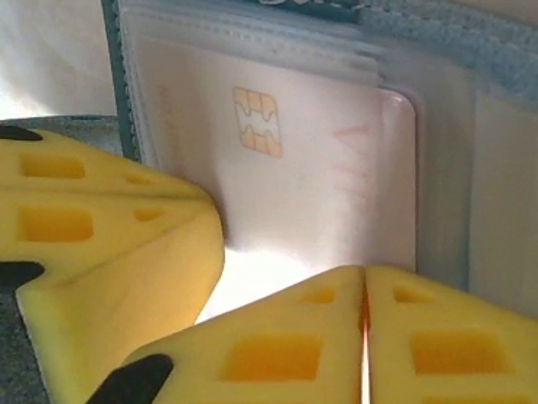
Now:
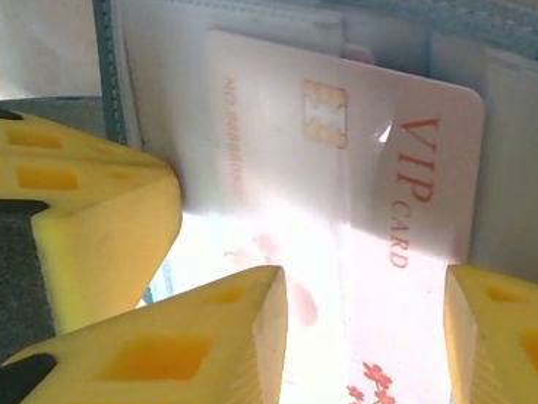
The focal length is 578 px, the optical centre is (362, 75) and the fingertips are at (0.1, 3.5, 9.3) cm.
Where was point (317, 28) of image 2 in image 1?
[353, 63]
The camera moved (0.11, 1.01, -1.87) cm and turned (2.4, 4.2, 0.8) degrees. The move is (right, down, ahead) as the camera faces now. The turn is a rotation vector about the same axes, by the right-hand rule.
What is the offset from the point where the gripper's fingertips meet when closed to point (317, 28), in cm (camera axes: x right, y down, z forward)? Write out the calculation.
In image 1: (353, 63)
Lens distortion: small
Without the rotation = (353, 63) rotated by (-2.4, -4.2, -0.8) degrees = (310, 88)
Shift in y = 88 − 28 = 60 px
Pixels from centre = 88 − 75 = 13 px
Depth = (focal length × move down − pixels from centre × move ahead) / shift = (578 × 1.01 − 13 × (-1.87)) / 60 = (583.78 − (-24.31)) / 60 = 608.09 / 60 = 10.1 cm
Right of the camera = (x − centre x) × depth / focal length = (317 − 362) × 10.1 / 578 = -0.8 cm
Down from the camera = (y − centre y) × depth / focal length = (28 − 75) × 10.1 / 578 = -0.8 cm
From the fingertips = (right, down, depth) − fingertips = (-0.8, -0.8, 10.1) − (0.1, 3.5, 9.3) = (-0.9, -4.3, 0.8) cm
Would the fingertips close on that exact spot? no
